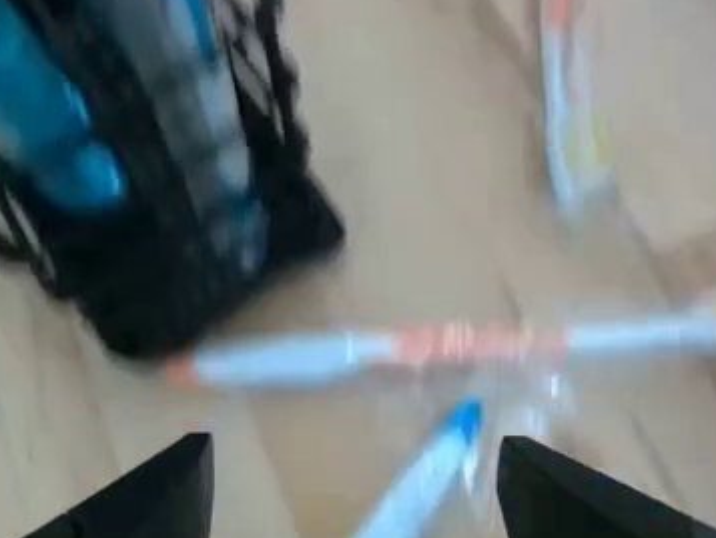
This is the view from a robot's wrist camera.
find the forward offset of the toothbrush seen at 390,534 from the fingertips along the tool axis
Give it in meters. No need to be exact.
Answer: 0.05
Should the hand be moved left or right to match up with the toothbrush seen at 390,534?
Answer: right
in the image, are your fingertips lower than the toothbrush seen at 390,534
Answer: no
